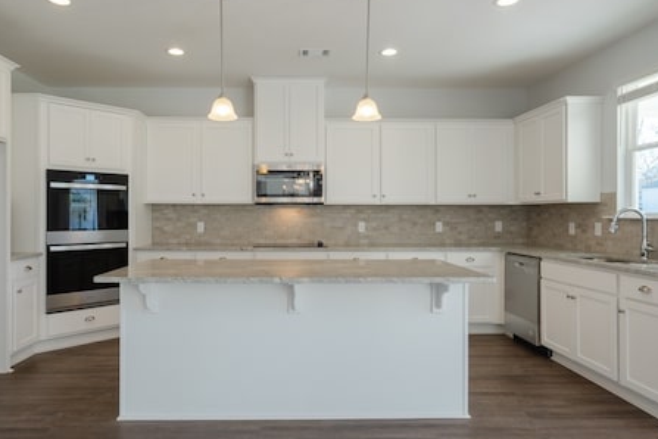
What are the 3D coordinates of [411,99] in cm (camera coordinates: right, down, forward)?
(96, -141, 555)

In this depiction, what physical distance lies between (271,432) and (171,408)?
0.64 meters

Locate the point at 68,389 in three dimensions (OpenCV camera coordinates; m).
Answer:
(-1.88, 1.22, 3.22)

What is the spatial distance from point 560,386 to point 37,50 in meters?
5.12

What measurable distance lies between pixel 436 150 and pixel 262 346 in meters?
3.30

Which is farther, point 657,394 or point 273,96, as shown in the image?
point 273,96

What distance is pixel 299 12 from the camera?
3390 millimetres

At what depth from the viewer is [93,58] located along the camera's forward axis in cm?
422

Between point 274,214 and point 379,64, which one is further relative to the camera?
point 274,214

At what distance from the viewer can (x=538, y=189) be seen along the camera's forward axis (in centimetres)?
485

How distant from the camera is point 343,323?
9.41ft

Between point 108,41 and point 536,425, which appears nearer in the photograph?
point 536,425

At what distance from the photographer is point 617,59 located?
4.14 metres

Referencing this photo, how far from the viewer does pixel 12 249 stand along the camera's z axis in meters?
4.02

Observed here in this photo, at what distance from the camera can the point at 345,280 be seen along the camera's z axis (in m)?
2.52

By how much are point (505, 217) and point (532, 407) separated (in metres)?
2.90

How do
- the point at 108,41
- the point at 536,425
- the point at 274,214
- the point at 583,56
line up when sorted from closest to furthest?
1. the point at 536,425
2. the point at 108,41
3. the point at 583,56
4. the point at 274,214

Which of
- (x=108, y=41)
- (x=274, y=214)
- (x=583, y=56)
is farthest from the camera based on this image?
(x=274, y=214)

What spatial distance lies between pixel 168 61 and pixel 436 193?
10.2 ft

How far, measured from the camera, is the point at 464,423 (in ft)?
9.27

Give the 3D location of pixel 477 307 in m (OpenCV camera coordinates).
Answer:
(1.55, 0.92, 4.98)

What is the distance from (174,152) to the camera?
198 inches

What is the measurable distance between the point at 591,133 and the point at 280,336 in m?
3.40
